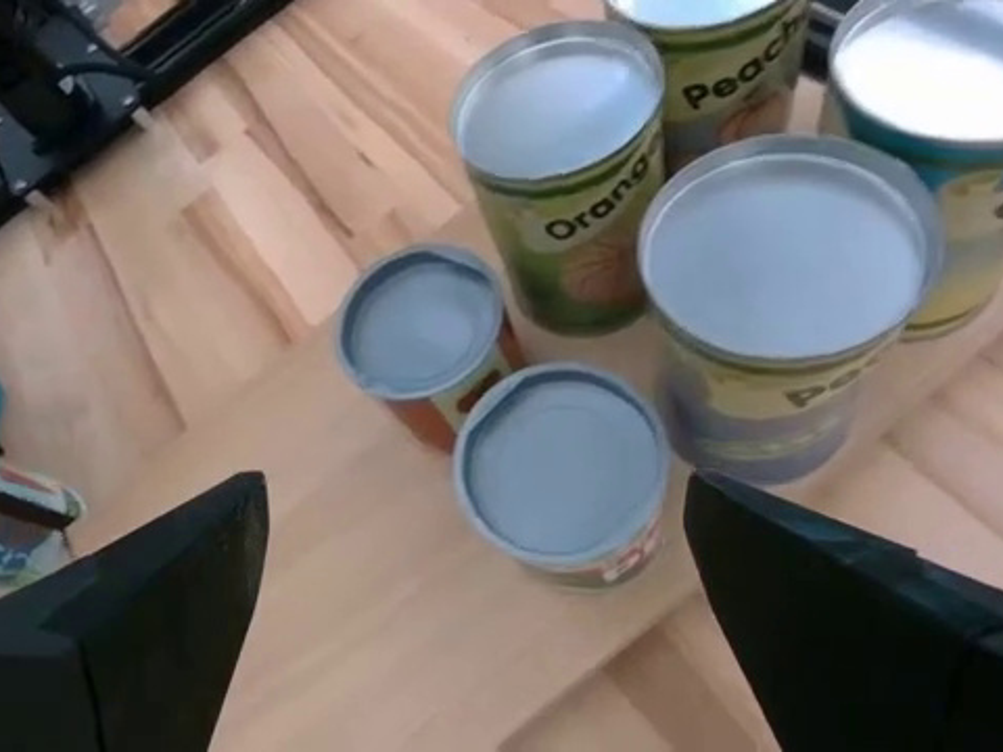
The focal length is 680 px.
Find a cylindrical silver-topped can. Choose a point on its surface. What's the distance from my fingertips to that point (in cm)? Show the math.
Where the fingertips would meet: pixel (486, 495), depth ≈ 10.9 cm
Cylindrical silver-topped can: pixel (792, 237), depth ≈ 17.2 cm
Forward = object depth - fingertip depth = 17.2 - 10.9 = 6.3 cm
Right of the fingertips ≈ 8.5 cm
Down from the fingertips ≈ -5.5 cm
Distance = sqrt(forward^2 + right^2 + down^2) = sqrt(6.3^2 + 8.5^2 + (-5.5)^2) = 11.9 cm
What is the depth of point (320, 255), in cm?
41.9
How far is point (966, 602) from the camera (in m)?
0.064
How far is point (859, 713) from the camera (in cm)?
7.1
